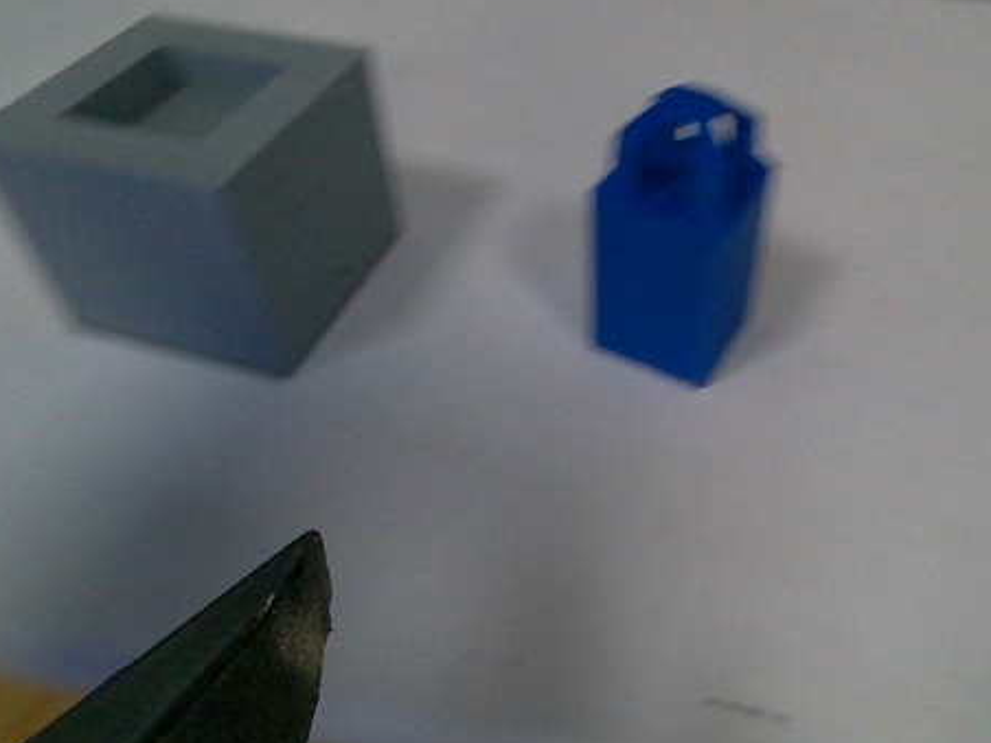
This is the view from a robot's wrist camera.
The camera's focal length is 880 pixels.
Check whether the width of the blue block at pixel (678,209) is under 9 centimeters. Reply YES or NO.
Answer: YES
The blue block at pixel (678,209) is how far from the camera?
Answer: It's roughly 26.3 centimeters from the lens.
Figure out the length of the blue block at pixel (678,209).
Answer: Around 9.4 centimeters long.
